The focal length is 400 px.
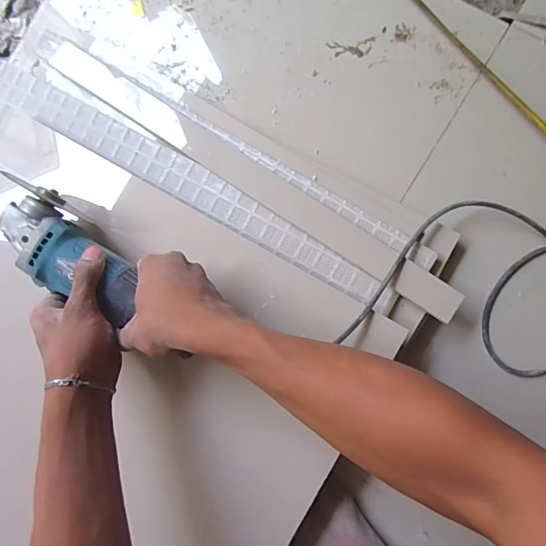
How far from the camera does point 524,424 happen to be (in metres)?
0.475

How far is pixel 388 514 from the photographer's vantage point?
1.676 ft

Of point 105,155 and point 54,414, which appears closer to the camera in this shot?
point 54,414

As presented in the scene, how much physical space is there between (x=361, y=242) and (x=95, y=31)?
0.483m

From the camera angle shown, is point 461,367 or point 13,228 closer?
point 13,228

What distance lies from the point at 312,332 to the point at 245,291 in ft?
0.297

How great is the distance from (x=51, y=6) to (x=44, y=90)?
0.162 metres

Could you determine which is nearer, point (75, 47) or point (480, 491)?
point (480, 491)

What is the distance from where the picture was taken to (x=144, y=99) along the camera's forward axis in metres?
0.514

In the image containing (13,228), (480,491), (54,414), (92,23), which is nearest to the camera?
(480,491)

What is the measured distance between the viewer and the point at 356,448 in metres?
0.301

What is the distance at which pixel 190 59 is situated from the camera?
0.567m

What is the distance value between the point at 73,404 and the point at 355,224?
0.348m

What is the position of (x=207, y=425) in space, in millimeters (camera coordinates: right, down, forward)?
(-76, 178, 478)

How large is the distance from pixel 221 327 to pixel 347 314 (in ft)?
0.577

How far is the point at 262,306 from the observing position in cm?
46.4

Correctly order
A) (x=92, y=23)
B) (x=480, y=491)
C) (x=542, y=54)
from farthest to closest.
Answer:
1. (x=92, y=23)
2. (x=542, y=54)
3. (x=480, y=491)

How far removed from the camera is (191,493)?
47.3 centimetres

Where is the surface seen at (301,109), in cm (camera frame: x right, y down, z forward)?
(3.9, -22.2, 54.3)

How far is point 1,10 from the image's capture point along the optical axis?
2.317 feet

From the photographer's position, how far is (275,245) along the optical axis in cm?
49.3

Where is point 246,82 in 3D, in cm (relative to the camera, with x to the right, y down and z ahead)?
(-3.7, -26.2, 55.3)

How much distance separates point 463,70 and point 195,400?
1.754ft
